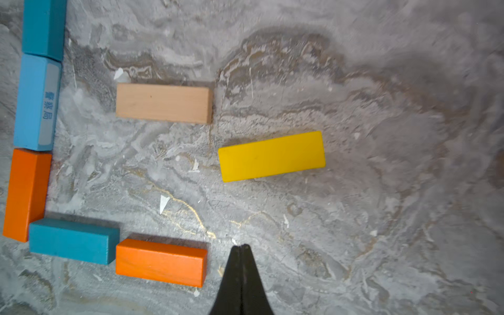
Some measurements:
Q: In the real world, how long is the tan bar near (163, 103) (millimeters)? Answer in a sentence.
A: In the real world, the longest dimension of the tan bar near (163, 103) is about 93 millimeters.
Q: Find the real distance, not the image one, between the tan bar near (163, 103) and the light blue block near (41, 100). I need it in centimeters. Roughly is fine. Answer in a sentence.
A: distance from the tan bar near (163, 103) to the light blue block near (41, 100) is roughly 13 centimeters
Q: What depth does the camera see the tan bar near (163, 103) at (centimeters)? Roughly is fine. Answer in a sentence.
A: From where the picture was taken, the tan bar near (163, 103) is about 16 centimeters away.
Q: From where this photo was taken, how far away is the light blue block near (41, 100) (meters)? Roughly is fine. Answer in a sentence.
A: From the lens, the light blue block near (41, 100) is about 0.18 meters away.
